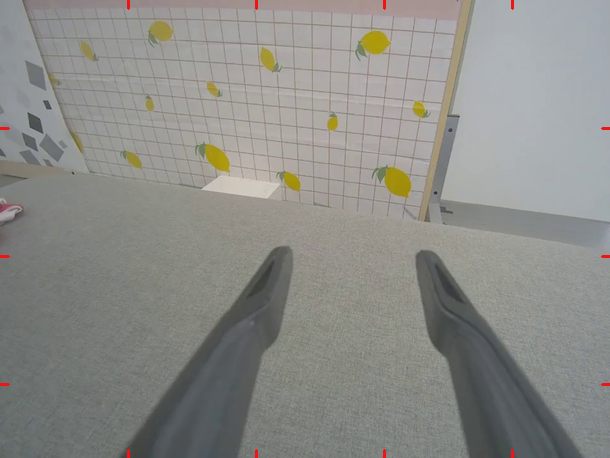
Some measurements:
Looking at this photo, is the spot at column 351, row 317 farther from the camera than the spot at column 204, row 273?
nope
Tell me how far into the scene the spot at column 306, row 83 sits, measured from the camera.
84.6 cm
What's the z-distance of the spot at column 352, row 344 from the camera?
26.0 cm
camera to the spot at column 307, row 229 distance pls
41.1 cm
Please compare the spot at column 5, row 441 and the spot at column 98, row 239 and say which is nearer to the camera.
the spot at column 5, row 441
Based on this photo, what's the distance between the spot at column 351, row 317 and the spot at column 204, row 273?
16.0 cm
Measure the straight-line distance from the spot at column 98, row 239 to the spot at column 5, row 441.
22.5 cm
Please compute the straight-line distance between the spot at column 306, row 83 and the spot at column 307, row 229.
58.8 cm
